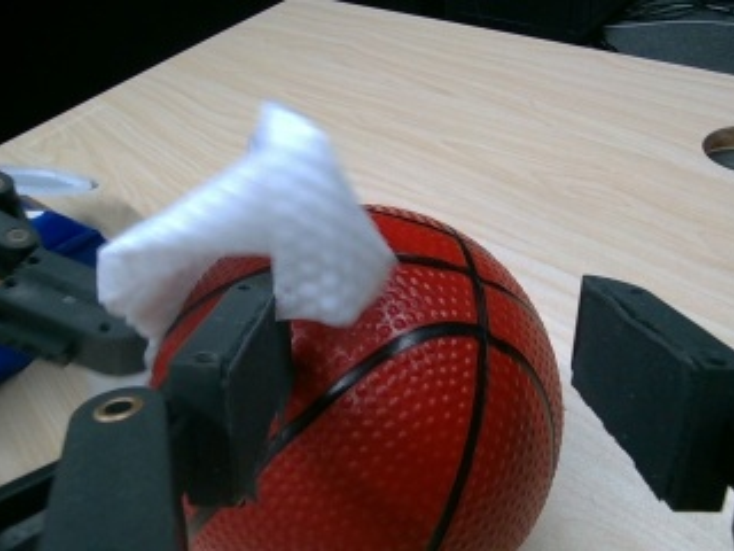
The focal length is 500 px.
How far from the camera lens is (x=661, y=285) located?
0.241m

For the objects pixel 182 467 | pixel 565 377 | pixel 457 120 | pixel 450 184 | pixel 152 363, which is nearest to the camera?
pixel 182 467

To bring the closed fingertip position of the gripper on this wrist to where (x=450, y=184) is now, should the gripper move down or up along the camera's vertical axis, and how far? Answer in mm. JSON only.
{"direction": "up", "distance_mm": 66}

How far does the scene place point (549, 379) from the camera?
4.47 inches

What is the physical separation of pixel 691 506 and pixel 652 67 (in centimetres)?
40.2

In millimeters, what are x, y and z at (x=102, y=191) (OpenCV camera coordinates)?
(-208, -66, 401)

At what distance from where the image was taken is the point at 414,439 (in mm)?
89

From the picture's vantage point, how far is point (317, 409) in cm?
9.1

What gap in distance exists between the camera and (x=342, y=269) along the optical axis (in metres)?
0.090

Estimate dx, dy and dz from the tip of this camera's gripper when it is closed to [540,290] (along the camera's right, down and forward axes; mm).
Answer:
(76, 1, 142)

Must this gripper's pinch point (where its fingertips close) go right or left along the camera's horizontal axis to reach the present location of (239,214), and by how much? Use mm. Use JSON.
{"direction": "left", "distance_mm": 37}

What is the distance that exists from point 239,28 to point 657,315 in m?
0.630

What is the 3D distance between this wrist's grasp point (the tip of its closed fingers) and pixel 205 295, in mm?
51

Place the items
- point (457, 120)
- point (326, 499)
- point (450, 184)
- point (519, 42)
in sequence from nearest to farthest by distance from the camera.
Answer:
point (326, 499)
point (450, 184)
point (457, 120)
point (519, 42)

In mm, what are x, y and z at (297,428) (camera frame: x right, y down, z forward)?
(-13, 28, 91)

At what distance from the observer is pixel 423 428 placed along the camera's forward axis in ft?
0.292

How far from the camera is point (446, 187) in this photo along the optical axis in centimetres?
32.4

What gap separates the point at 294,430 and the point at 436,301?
3.6 centimetres

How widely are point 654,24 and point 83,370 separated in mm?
2008

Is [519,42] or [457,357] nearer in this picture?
[457,357]

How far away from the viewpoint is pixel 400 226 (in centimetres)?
12.4

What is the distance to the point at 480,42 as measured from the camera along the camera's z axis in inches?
17.93

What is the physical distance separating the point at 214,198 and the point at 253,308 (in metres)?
0.026

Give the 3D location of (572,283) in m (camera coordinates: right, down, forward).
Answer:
(0.106, 0.004, 0.253)

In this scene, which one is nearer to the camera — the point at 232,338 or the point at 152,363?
the point at 232,338

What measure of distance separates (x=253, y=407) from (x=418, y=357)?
32mm
